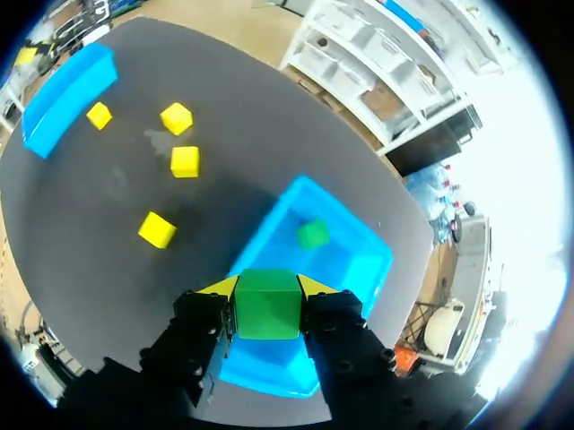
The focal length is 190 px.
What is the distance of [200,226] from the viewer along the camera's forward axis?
0.219 m

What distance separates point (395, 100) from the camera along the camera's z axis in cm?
103.2

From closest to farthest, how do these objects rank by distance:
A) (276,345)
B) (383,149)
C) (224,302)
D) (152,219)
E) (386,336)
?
(224,302) → (152,219) → (276,345) → (386,336) → (383,149)

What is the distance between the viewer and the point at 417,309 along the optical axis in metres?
1.111

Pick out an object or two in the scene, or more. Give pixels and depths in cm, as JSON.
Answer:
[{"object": "green plastic cube", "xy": [267, 309], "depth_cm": 8.8}]

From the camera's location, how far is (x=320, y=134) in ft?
0.991

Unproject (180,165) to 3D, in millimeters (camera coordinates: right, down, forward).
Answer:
(-110, -51, 198)

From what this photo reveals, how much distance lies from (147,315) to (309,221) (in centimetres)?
25.6

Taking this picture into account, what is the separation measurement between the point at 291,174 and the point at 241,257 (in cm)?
15.2

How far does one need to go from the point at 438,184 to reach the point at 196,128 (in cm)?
155.9

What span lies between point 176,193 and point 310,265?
200 millimetres

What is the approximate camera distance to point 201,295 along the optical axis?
8.0 centimetres

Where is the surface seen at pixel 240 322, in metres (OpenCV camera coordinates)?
(-0.018, 0.060, 0.087)

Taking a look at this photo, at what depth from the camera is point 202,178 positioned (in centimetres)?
23.1

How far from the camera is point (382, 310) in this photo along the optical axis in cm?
27.7

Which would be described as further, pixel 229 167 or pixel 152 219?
pixel 229 167

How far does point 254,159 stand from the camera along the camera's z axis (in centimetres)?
25.7

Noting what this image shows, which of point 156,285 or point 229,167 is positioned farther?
point 229,167
